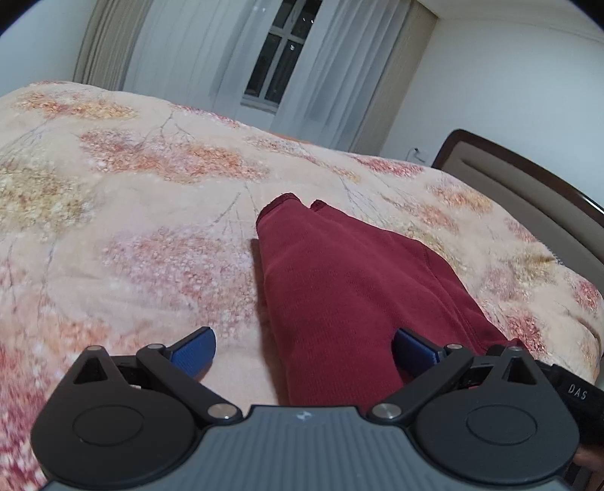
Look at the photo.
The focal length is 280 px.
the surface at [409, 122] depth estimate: 2411 mm
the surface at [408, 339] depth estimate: 122 mm
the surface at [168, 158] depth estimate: 346 mm
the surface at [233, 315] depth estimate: 175 mm
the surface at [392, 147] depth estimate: 2617 mm
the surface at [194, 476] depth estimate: 37 mm
